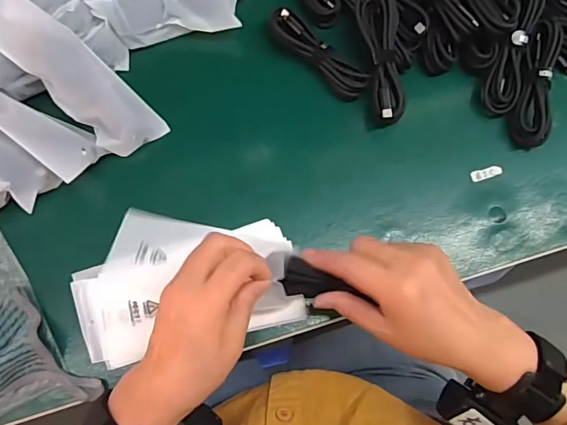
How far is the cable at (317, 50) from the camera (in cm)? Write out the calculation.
Endpoints: (270, 17), (362, 94)
Real size ≈ 11.1 cm
Apparent size = √((362 - 270)² + (94 - 17)²) = 120 px
Focal length ≈ 460 px
Depth = focal length · real size / apparent size = 460 · 11.1 / 120 = 42.5 cm
